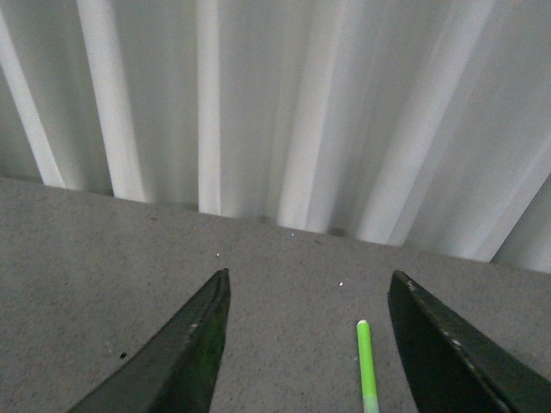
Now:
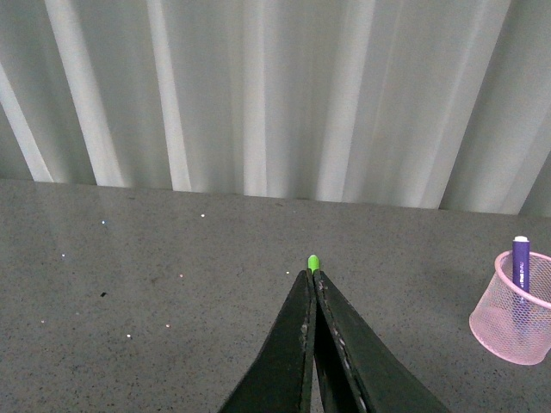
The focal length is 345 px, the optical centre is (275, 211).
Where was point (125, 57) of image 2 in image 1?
[163, 62]
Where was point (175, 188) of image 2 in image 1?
[202, 210]
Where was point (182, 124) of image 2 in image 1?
[222, 146]
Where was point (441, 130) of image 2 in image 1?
[516, 184]
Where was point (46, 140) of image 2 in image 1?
[61, 144]
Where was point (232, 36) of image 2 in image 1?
[292, 53]
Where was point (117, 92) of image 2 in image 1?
[149, 101]
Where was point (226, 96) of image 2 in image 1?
[274, 118]
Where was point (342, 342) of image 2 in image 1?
on the gripper
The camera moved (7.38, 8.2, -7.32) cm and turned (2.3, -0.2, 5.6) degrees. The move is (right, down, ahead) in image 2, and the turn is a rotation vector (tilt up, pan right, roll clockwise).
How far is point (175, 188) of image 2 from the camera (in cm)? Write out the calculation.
Match in image 1: (202, 210)
Lens distortion: small
With the camera's turn undone = (202, 210) rotated by (-2.3, 0.2, -5.6) degrees = (204, 231)
Parallax in y = 231 − 188 = 43 px
Pixels from centre = 231 − 211 = 20 px
Depth = (focal length × move down − pixels from centre × move ahead) / parallax = (345 × 8.2 − 20 × (-7.32)) / 43 = (2829 − (-146.4)) / 43 = 2975.4 / 43 = 69.2 cm
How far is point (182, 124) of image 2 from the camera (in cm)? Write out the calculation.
Match in image 1: (222, 146)
Lens distortion: small
With the camera's turn undone = (222, 146) rotated by (-2.3, 0.2, -5.6) degrees = (218, 166)
Parallax in y = 166 − 124 = 42 px
Pixels from centre = 166 − 211 = -45 px
Depth = (focal length × move down − pixels from centre × move ahead) / parallax = (345 × 8.2 − (-45) × (-7.32)) / 42 = (2829 − 329.4) / 42 = 2499.6 / 42 = 59.5 cm
